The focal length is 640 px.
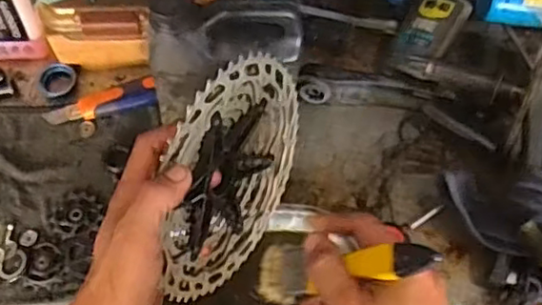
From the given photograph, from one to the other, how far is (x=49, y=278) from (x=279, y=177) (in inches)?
9.23

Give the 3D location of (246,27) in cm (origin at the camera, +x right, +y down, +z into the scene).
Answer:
(-2.0, -10.1, 52.2)

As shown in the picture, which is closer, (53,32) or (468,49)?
(53,32)

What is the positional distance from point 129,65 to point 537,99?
1.373 ft

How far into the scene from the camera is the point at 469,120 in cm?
66.3

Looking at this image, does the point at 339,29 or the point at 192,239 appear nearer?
the point at 192,239

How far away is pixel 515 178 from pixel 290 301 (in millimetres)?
258

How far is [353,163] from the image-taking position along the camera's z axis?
659mm

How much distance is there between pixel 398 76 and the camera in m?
0.679

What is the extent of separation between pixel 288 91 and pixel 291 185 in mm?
152

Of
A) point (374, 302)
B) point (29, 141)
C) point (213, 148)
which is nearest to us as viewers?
point (374, 302)

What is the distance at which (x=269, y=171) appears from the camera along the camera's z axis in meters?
0.564

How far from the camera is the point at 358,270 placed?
16.44 inches

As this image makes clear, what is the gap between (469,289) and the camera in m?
0.605

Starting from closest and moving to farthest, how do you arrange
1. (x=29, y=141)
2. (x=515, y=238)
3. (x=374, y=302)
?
(x=374, y=302)
(x=515, y=238)
(x=29, y=141)

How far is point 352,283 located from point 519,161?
27.5 centimetres

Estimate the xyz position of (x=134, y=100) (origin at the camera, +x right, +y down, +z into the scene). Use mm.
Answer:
(-141, -54, 656)

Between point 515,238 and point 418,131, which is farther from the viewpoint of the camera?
point 418,131

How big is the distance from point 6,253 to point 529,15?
58.8cm

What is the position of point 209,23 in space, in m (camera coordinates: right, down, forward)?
(-0.050, -0.103, 0.513)

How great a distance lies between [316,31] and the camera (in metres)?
0.699

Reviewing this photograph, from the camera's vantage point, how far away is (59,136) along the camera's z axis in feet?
2.141

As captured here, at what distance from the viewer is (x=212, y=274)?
20.65 inches
